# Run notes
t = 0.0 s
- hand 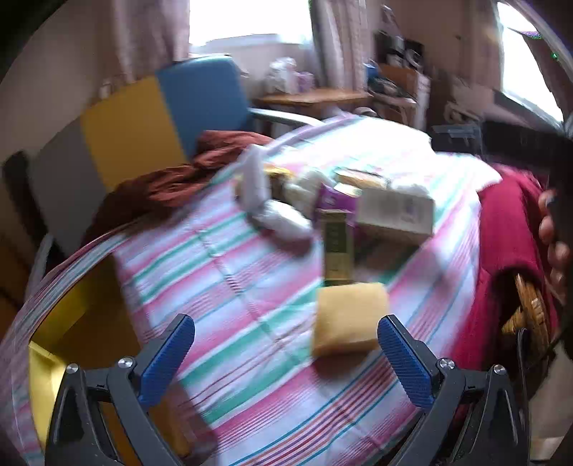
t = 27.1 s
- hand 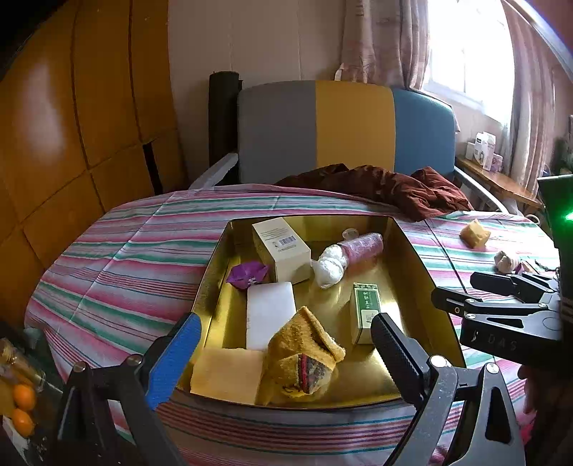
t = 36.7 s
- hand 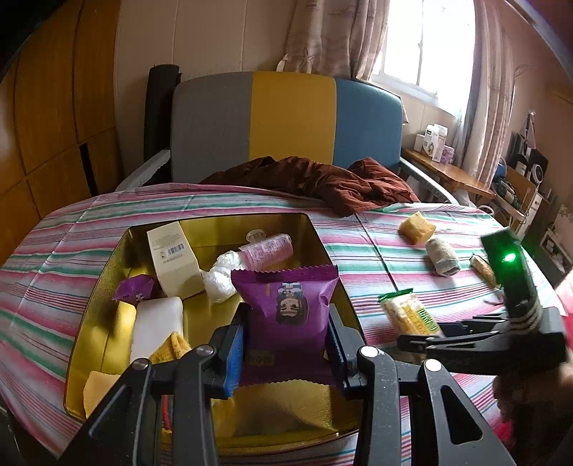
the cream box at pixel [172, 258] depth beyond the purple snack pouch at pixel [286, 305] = 13.0 cm.
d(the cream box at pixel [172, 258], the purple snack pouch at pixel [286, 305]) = 18.5 cm.
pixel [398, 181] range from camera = 68.0 cm.
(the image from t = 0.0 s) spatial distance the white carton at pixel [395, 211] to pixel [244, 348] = 21.7 cm.
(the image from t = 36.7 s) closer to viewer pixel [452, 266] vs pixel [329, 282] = Pixel [329, 282].
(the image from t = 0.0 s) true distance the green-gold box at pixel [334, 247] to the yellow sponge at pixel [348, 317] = 8.4 cm.
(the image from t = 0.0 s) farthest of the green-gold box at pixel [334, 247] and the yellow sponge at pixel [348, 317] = The green-gold box.
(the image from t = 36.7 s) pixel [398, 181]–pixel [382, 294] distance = 57.2 cm.
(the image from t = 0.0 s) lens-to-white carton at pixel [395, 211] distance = 22.5 cm.
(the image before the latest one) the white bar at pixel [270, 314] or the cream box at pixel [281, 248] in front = The white bar.
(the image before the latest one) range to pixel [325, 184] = 59.9 cm.
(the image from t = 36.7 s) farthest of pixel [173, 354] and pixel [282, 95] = Pixel [282, 95].
